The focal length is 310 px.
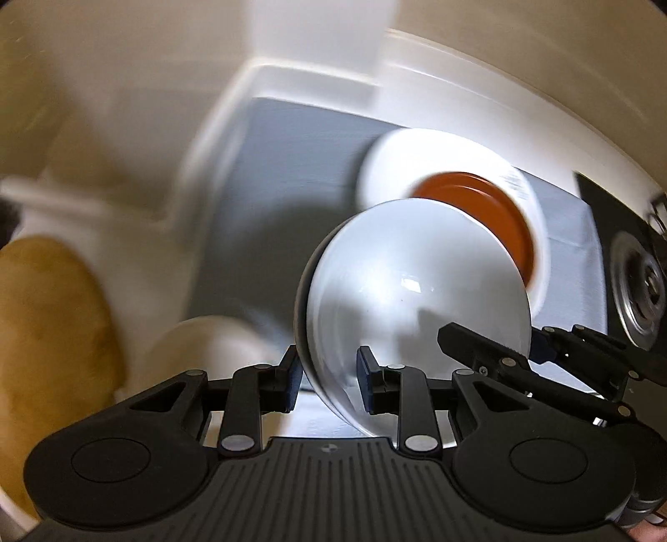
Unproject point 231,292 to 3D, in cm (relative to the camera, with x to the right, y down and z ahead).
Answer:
(-8.2, 1.1, 24.7)

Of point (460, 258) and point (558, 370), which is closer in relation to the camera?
point (460, 258)

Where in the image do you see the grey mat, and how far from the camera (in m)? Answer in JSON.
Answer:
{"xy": [283, 175], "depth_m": 0.276}

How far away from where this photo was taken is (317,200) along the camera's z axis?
0.276 meters

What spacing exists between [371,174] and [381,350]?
0.158 metres

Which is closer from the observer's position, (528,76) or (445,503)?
(445,503)

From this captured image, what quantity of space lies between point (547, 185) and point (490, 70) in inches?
7.29

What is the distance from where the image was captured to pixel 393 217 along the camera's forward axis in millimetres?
145

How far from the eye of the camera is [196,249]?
0.824ft

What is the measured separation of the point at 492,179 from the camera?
11.62 inches

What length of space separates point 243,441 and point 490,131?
1.462ft

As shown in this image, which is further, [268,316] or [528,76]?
[528,76]

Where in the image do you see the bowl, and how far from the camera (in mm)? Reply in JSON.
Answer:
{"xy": [417, 292], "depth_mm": 163}

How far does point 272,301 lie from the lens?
0.251m

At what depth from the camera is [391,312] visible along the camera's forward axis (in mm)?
162

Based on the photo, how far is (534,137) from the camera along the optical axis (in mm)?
368

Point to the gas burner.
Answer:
(642, 287)

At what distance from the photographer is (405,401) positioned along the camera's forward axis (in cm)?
7.9

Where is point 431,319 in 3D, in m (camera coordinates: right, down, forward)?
(0.055, 0.023, 0.166)

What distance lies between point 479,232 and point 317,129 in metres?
0.216
